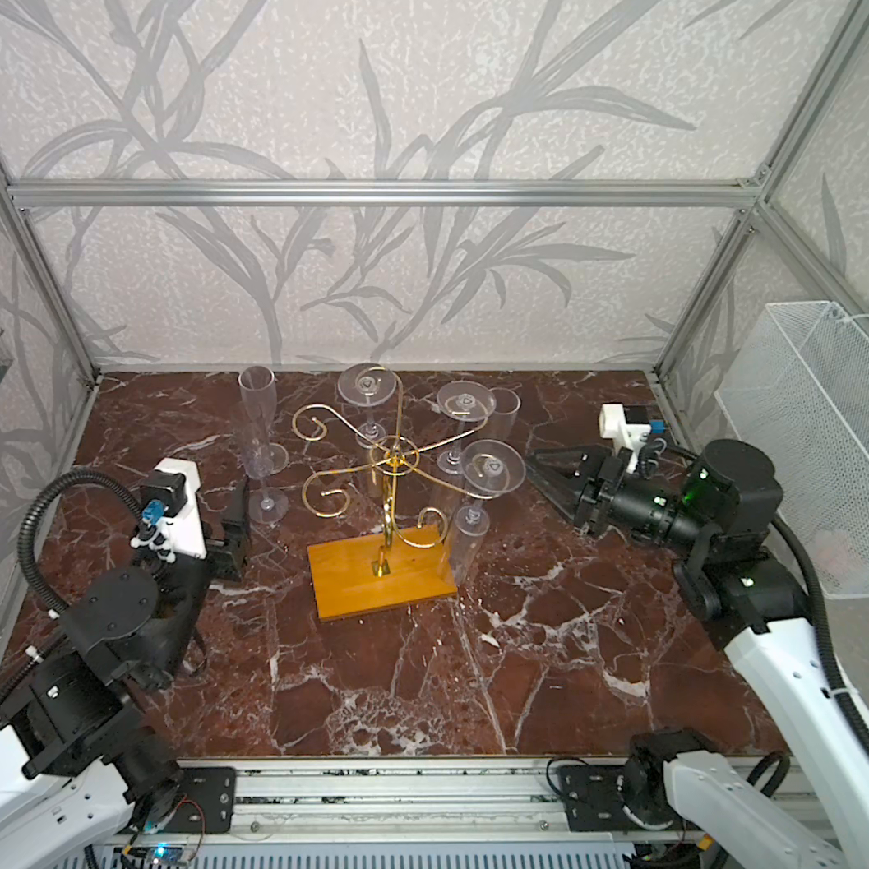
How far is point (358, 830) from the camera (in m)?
0.738
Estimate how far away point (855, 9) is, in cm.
77.5
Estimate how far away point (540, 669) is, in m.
0.858
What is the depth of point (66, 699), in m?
0.477
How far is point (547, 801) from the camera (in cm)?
76.6
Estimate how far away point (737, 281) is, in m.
1.059
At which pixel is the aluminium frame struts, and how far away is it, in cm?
(28, 196), 96.0 cm
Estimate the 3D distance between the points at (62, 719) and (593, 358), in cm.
115.7
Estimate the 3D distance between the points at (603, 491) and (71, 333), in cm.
100.4
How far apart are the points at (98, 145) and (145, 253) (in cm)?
19.6
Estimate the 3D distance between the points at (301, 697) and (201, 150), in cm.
82.2
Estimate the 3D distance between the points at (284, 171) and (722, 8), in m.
0.633
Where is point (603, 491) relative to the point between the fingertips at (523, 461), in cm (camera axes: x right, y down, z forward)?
5.2, 2.3, -8.8
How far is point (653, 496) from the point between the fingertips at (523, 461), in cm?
13.4
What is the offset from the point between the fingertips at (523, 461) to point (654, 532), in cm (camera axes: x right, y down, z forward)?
10.7, 6.4, -7.9
